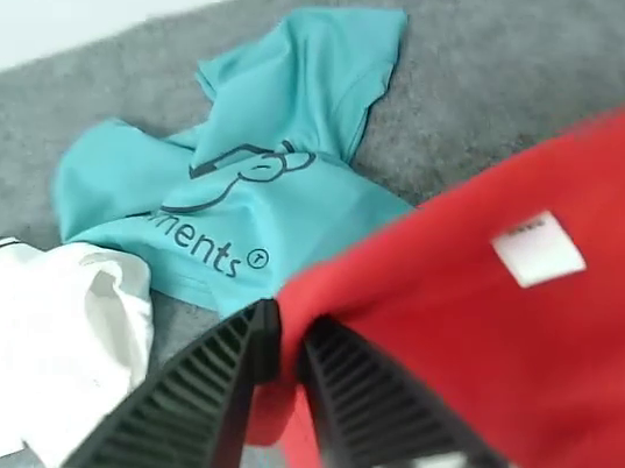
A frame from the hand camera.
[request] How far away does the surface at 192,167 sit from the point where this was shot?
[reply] Its depth is about 12.9 in.
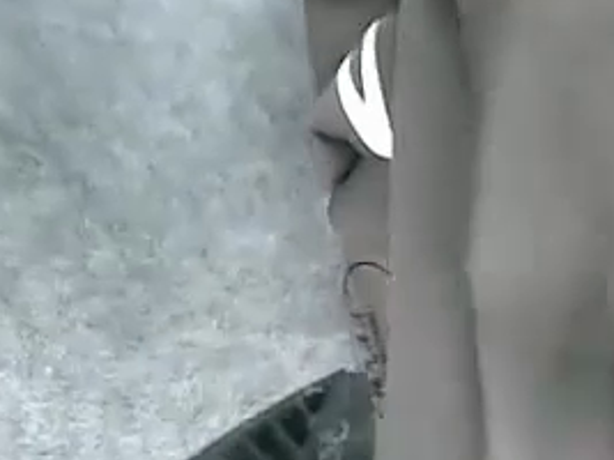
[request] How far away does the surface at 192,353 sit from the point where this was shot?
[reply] Its depth is about 8.9 in.
